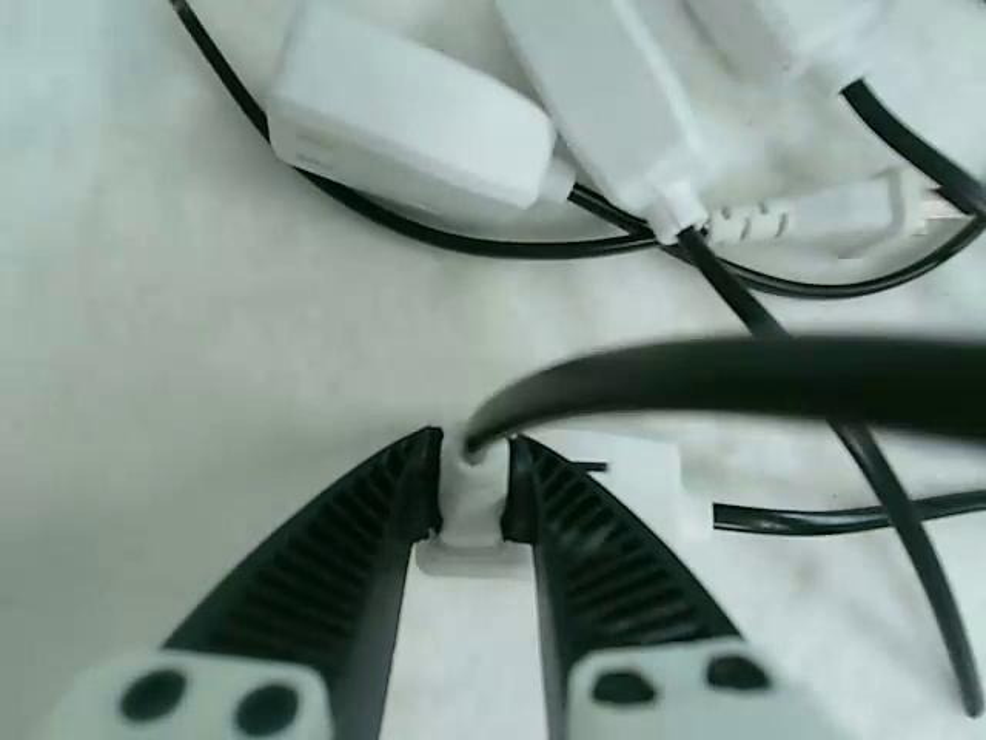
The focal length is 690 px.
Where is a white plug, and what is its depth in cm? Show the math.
Position in the image: (378, 114)
Edges: (279, 70), (571, 187)
Size in the image = sqrt((571 - 279)**2 + (187 - 70)**2) = 315 px
True size ~ 5.2 cm
Distance = focal length * true size / size in the image = 690 * 5.2 / 315 = 11.4 cm
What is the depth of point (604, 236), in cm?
14.0
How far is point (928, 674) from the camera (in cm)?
14.7
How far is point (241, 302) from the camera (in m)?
0.135
